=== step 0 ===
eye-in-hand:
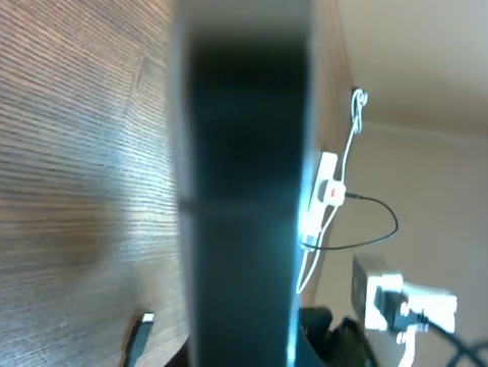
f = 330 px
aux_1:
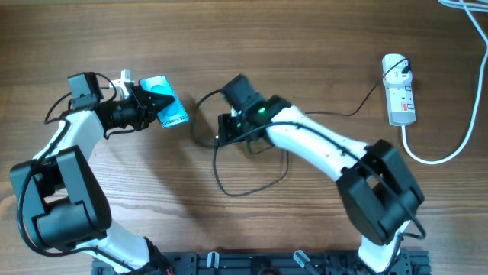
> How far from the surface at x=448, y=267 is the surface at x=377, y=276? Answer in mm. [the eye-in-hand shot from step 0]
About 832 mm
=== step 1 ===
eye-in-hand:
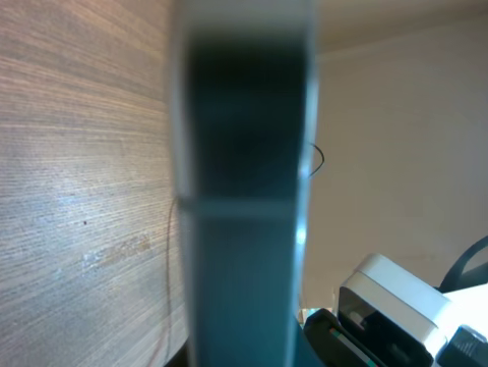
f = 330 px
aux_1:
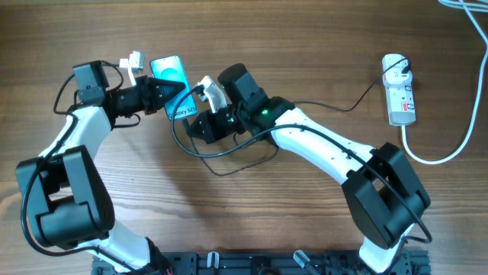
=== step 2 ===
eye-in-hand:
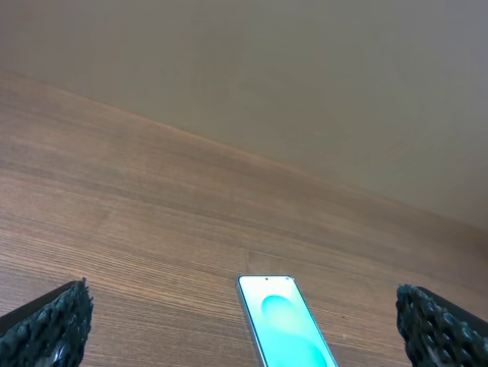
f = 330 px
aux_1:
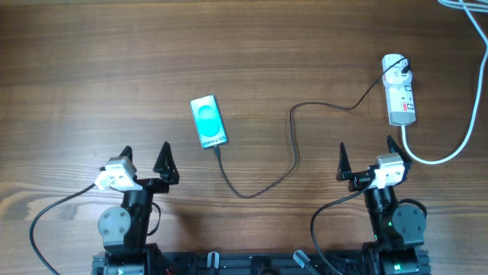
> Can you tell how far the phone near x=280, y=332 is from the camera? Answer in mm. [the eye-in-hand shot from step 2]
About 299 mm
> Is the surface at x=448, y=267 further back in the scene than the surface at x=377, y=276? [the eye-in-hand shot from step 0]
Yes
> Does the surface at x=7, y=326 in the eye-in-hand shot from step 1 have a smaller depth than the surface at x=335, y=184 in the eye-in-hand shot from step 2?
Yes
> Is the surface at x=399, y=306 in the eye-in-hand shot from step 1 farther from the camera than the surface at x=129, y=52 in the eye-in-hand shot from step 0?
No
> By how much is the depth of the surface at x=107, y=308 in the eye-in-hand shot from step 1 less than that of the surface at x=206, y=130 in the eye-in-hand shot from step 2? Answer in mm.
341 mm
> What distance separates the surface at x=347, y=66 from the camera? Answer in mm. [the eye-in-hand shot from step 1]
About 914 mm
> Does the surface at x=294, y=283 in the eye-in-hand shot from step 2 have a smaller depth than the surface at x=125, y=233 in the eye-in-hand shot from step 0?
No
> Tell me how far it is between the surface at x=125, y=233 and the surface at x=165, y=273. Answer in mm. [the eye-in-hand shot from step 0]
About 62 mm
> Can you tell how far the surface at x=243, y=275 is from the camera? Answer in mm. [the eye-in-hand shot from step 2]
About 348 mm
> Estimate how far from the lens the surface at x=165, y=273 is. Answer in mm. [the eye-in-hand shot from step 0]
About 248 mm
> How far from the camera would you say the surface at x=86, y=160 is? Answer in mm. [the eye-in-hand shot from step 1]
About 263 mm
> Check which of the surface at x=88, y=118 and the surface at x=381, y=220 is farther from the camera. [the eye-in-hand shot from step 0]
The surface at x=381, y=220
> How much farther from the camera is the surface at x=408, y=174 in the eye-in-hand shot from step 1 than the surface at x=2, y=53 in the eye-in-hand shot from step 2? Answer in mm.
371 mm
